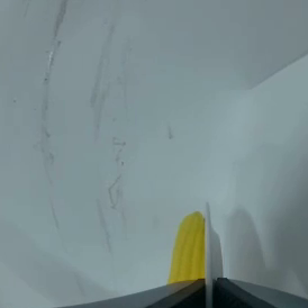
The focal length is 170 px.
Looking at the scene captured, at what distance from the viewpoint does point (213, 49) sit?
0.220 metres

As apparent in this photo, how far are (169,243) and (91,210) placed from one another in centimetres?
15.1

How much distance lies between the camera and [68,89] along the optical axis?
0.906 ft

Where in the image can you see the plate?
(208, 258)

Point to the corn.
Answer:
(186, 245)

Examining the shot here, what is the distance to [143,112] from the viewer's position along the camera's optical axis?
255 millimetres

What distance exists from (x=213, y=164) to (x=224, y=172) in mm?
20

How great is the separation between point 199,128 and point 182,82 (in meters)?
0.068

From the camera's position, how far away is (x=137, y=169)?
0.884ft

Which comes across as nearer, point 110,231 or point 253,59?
point 253,59

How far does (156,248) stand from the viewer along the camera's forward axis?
0.286m

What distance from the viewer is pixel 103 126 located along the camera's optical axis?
0.272 metres

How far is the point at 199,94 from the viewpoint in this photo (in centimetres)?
23.4

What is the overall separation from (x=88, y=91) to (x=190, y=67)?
15.2cm

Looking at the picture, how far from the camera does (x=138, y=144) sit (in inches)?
10.36

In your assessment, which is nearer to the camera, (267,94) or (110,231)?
(267,94)

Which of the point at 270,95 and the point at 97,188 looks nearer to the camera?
the point at 270,95

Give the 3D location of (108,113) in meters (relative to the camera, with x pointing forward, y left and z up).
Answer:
(0.267, 0.068, 0.061)

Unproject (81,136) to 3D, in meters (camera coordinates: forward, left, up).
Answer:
(0.282, 0.114, 0.029)
